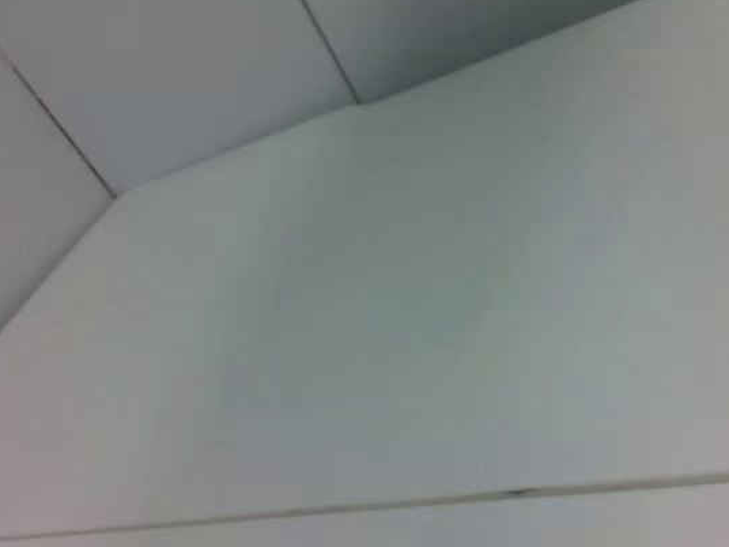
true distance pixel (627, 45) to pixel (308, 48) (inches) = 14.2
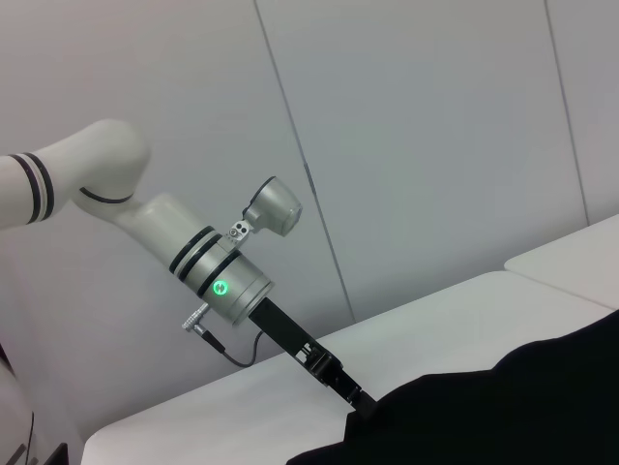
true distance pixel (479, 290) to pixel (56, 120) (inches) = 23.3
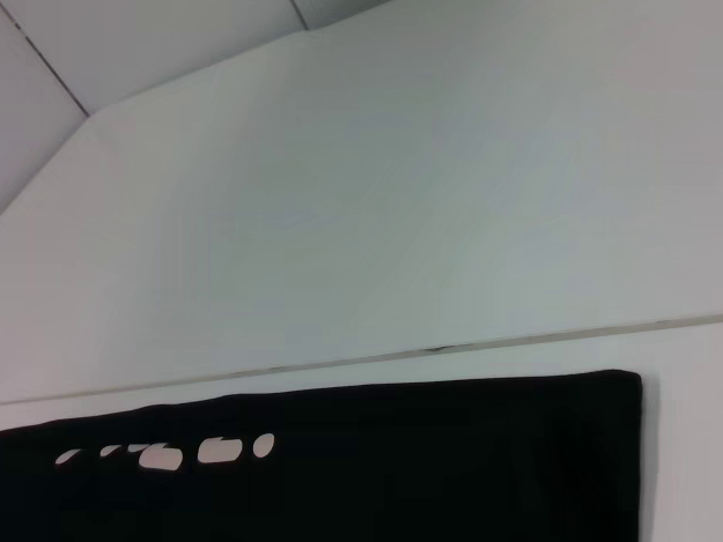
true distance pixel (95, 93) to pixel (23, 87) (inches) = 3.8
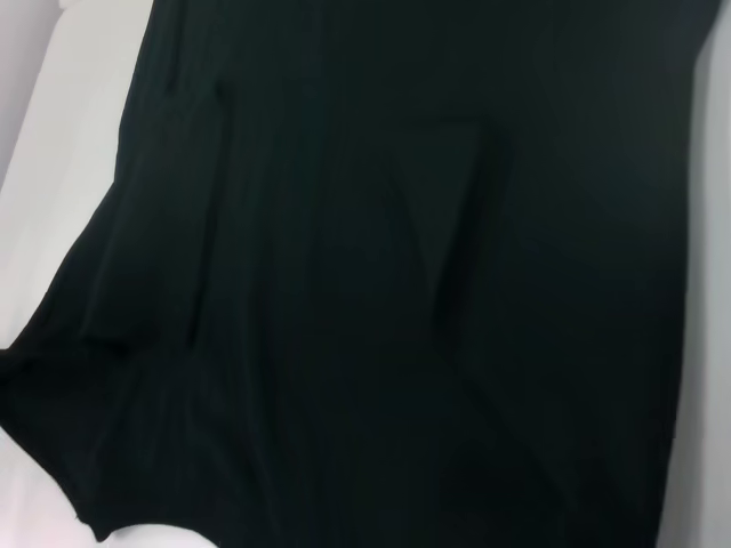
true distance pixel (54, 459) to pixel (90, 338) (inches) = 4.0
